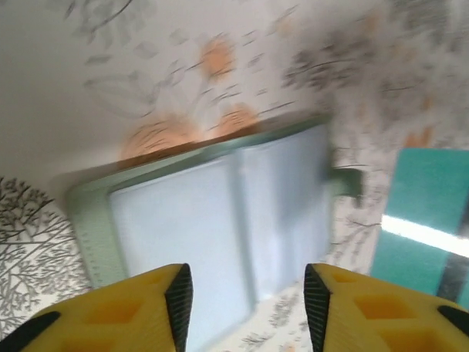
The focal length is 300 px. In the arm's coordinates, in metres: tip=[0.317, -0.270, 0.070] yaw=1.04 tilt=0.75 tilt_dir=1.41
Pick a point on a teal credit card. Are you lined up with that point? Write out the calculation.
Teal credit card: pixel (430, 252)
Spot straight below the gripper: (172, 229)
Offset right in the picture ≈ 0.088 m
Offset up in the picture ≈ -0.013 m
Picture right, in the arm's axes = (cos(yaw), sin(yaw)) = (cos(1.04), sin(1.04)) = (0.506, 0.862)
Picture up, in the arm's axes = (-sin(yaw), cos(yaw)) = (-0.862, 0.506)
Move = offset right × picture right + offset up × picture up = 0.088 × (0.506, 0.862) + (-0.013) × (-0.862, 0.506) = (0.056, 0.069) m
Target = tip + move = (0.317, -0.270) + (0.056, 0.069) = (0.373, -0.201) m
Length of the move = √(0.056² + 0.069²) = 0.089 m
Lined up (within 0.02 m)? 0.089 ≥ 0.02, so no
